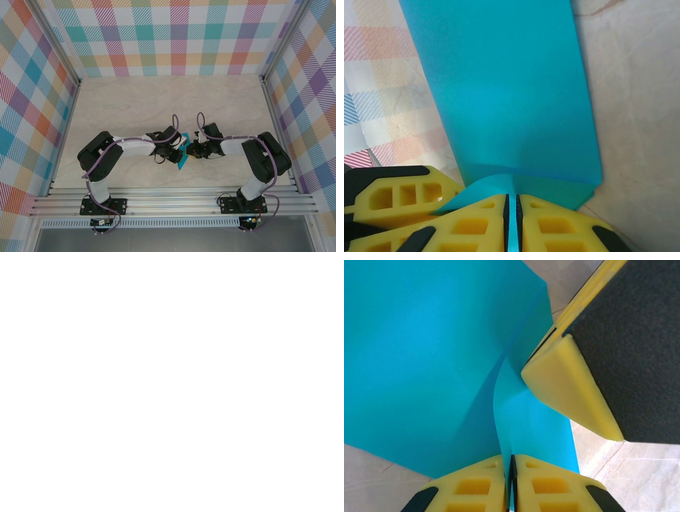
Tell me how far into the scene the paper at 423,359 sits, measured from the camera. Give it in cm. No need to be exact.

8 centimetres

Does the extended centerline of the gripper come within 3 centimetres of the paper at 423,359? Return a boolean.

false

